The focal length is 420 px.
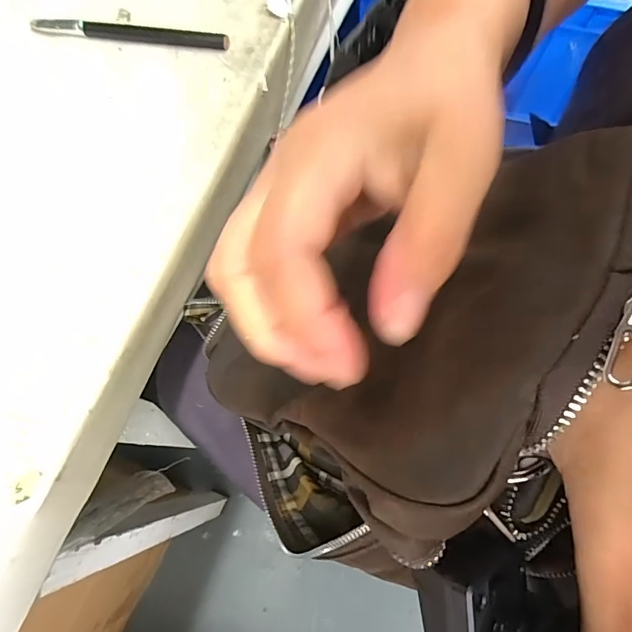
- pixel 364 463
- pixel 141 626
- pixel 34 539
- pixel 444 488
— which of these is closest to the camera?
pixel 444 488

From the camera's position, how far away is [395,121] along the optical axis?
0.120m

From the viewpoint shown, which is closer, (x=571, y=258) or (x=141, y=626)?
(x=571, y=258)

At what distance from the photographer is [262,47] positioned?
1.060ft

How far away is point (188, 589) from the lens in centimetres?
91.7

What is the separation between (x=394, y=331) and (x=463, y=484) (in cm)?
4.4

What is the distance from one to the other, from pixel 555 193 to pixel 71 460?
10.61 inches

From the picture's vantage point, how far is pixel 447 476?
0.109m

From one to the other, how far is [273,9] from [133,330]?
0.275 metres

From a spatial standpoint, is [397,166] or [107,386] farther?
[107,386]

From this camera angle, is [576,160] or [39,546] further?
[39,546]

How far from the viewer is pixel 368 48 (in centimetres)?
21.5

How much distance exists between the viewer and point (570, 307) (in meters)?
0.114

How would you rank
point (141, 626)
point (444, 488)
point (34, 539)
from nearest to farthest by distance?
point (444, 488) < point (34, 539) < point (141, 626)

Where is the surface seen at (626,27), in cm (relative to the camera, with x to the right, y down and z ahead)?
(13.0, -12.0, 17.3)

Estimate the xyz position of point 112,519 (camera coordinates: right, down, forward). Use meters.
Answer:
(-0.165, 0.166, 0.338)

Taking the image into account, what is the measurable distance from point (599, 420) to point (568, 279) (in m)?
0.040

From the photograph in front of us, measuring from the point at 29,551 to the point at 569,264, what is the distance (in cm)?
29.0

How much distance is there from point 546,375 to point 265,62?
12.14 inches

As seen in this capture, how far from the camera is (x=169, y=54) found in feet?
1.062

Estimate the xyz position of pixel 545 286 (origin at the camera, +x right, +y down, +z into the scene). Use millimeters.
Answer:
(68, -9, 123)

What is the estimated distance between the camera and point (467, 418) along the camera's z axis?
0.370ft

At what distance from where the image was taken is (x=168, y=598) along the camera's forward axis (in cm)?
89.1
